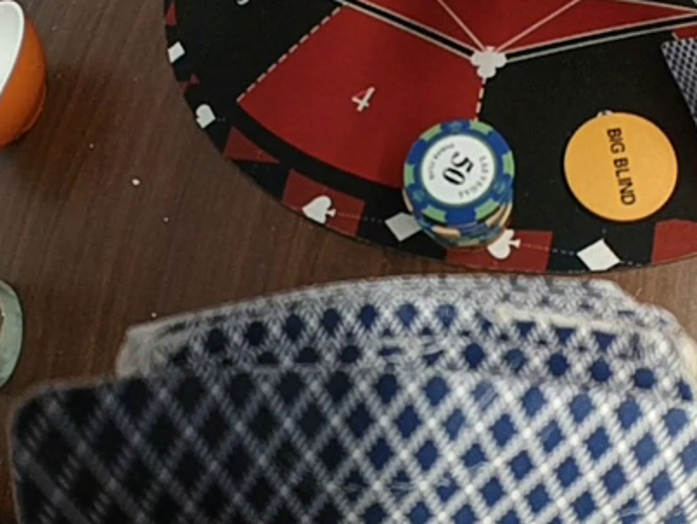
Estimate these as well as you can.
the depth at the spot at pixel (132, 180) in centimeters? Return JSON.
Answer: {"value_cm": 31.7}
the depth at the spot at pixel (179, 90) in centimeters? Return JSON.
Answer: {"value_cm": 32.1}
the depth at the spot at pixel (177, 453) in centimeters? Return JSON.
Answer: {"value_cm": 4.7}
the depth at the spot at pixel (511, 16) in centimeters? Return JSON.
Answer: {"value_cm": 25.6}
